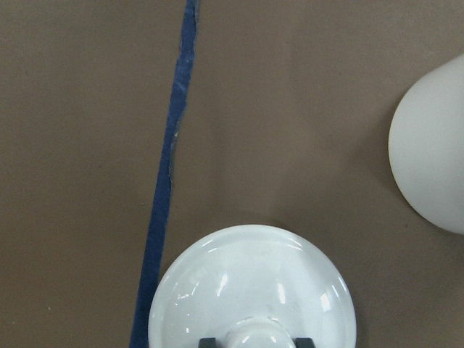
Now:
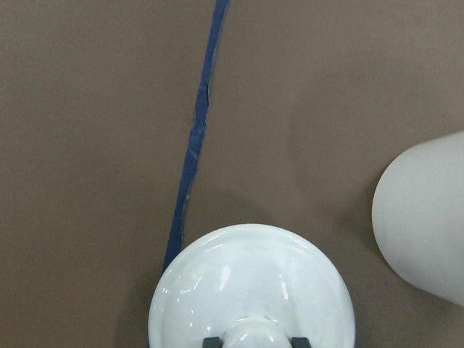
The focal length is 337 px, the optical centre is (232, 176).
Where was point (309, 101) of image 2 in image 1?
[312, 22]
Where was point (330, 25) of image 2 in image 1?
out of view
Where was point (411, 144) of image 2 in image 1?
[431, 67]
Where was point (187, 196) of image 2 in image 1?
[175, 134]
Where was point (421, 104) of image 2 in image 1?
[442, 21]
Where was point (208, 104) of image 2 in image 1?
[196, 29]
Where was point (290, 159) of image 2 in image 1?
[292, 89]
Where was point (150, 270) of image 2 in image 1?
[138, 218]
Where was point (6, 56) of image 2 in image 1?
out of view
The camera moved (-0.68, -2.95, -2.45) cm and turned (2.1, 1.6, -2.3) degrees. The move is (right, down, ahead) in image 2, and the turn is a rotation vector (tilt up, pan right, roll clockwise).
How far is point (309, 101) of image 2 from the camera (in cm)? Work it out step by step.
Match in image 1: (312, 22)
Lens distortion: small
Corrected for the turn = (312, 22) rotated by (-2.1, -1.6, 2.3) degrees = (307, 41)
Parallax in y = 41 - 101 = -60 px
Pixels from centre = 41 - 176 = -135 px
Depth = (focal length · move down - pixels from centre · move ahead) / parallax = (337 · (-2.95) - (-135) · (-2.45)) / (-60) = (-994.15 - 330.75) / (-60) = -1324.9 / (-60) = 22.1 cm
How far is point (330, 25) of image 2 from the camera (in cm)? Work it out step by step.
Match in image 1: out of view, so can't triangulate
Depth ≈ 22.1 cm
